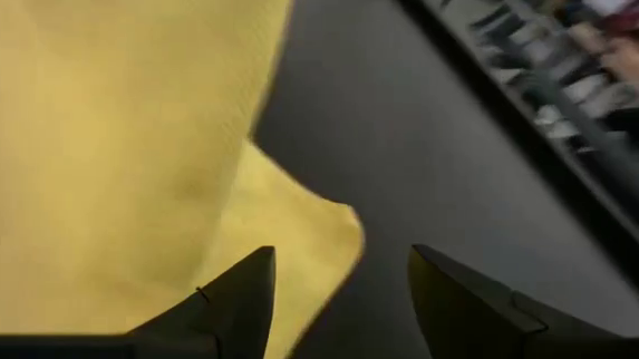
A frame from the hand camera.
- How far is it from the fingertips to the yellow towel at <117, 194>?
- 84 mm.
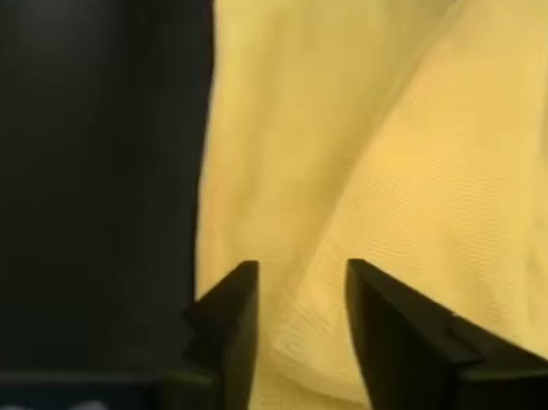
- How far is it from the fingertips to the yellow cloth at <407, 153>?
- 84 mm.
